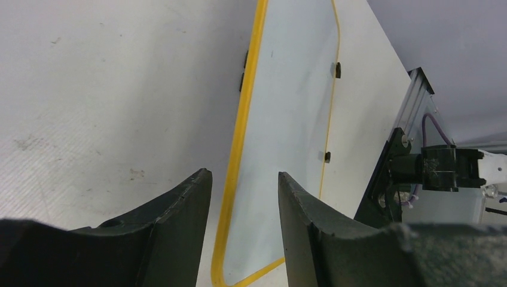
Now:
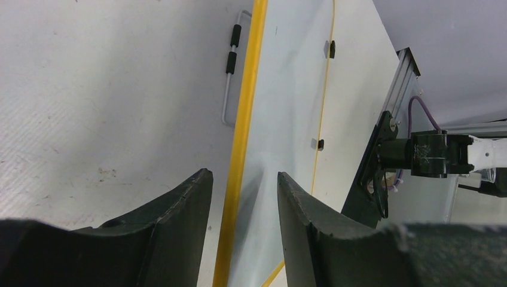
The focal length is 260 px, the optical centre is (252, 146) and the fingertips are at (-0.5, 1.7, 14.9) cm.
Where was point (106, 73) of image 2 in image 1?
[140, 91]
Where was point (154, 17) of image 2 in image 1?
[180, 46]
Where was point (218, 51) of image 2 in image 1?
[233, 73]
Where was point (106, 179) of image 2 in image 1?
[136, 178]
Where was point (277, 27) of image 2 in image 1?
[273, 49]
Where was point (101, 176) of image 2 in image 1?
[132, 175]
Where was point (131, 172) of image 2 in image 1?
[156, 173]
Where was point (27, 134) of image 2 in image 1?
[78, 138]
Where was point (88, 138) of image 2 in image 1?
[123, 143]
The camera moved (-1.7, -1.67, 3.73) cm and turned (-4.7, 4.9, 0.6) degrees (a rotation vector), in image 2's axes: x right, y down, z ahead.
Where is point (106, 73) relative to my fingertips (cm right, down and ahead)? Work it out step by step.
Same point in image 1: (140, 91)
Lens distortion: small
With the camera's turn undone = (140, 91) rotated by (4.7, -4.9, -0.6) degrees = (109, 67)
Disparity in y = 67 - 73 = -6 px, too small to triangulate
Depth ≈ 23.7 cm
Right of the camera ≈ -13.4 cm
Down from the camera ≈ -6.8 cm
Offset = (right, down, depth) - fingertips = (-13.4, -6.8, 23.7) - (-0.5, 1.7, 14.9) = (-12.9, -8.5, 8.8) cm
Would the fingertips close on that exact spot? no
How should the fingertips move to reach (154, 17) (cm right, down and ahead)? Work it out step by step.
Same point in image 1: (180, 46)
Lens distortion: small
With the camera's turn undone = (180, 46) rotated by (4.7, -4.9, -0.6) degrees = (151, 18)
Disparity in x = 151 - 154 = -3 px, too small to triangulate
Depth ≈ 26.5 cm
Right of the camera ≈ -10.1 cm
Down from the camera ≈ -13.4 cm
Offset = (right, down, depth) - fingertips = (-10.1, -13.4, 26.5) - (-0.5, 1.7, 14.9) = (-9.6, -15.1, 11.6) cm
Would the fingertips close on that exact spot? no
